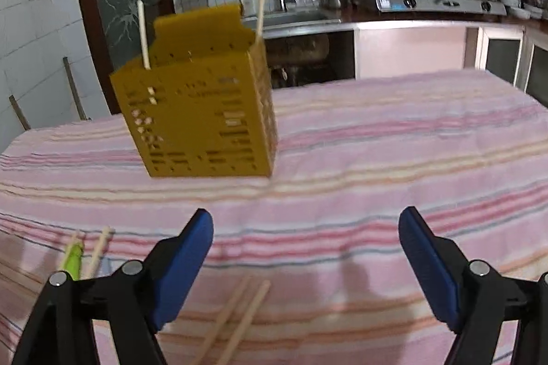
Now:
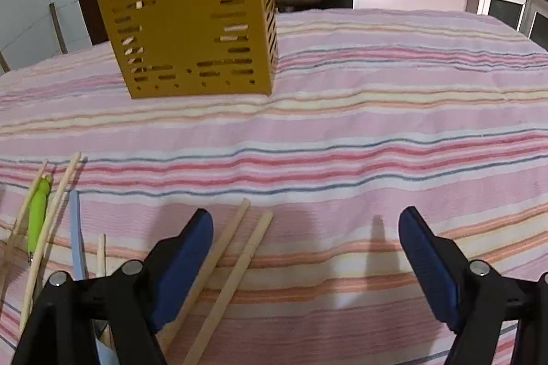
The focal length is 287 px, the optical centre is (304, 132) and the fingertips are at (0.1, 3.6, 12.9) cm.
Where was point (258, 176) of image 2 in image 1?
[259, 252]
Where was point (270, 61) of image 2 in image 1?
[269, 149]
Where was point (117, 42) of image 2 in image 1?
[134, 128]
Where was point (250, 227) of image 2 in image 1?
[252, 293]
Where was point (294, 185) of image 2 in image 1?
[288, 259]
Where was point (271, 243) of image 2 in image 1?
[269, 305]
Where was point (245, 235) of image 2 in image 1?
[248, 299]
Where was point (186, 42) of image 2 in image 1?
[195, 134]
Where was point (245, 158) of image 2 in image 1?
[248, 238]
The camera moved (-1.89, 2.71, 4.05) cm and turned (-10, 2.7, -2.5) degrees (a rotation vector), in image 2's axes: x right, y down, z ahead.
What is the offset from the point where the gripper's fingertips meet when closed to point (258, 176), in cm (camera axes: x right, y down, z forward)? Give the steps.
Match in image 1: (259, 252)
Lens distortion: too large to triangulate
Estimated depth: about 17.5 cm
Right of the camera = (x - centre x) * depth / focal length = (258 - 304) * 17.5 / 287 = -2.8 cm
Down from the camera = (y - centre y) * depth / focal length = (176 - 132) * 17.5 / 287 = 2.7 cm
Offset = (right, down, depth) - fingertips = (-2.8, 2.7, 17.5) - (0.1, 3.6, 12.9) = (-2.9, -0.9, 4.6) cm
Would closing now pinch that exact spot? no
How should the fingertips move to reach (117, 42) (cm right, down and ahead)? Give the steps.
Match in image 1: (134, 128)
Lens distortion: too large to triangulate
Estimated depth: about 21.5 cm
Right of the camera: about -17.4 cm
Down from the camera: about -8.3 cm
Offset = (right, down, depth) - fingertips = (-17.4, -8.3, 21.5) - (0.1, 3.6, 12.9) = (-17.5, -11.9, 8.6) cm
Would closing now pinch that exact spot? no
